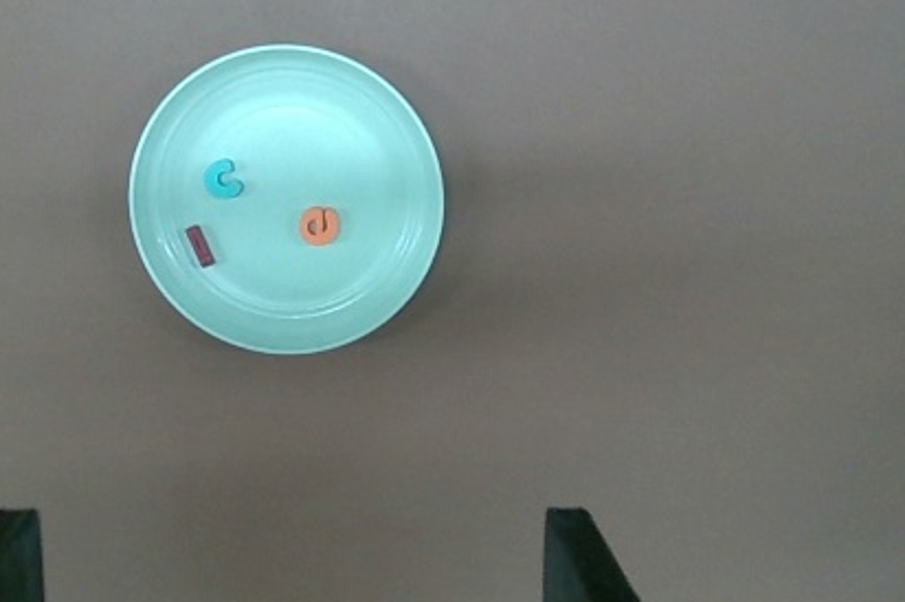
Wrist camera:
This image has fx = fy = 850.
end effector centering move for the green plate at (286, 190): left 3.1 centimeters; up 3.8 centimeters
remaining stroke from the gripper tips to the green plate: 39.3 centimeters
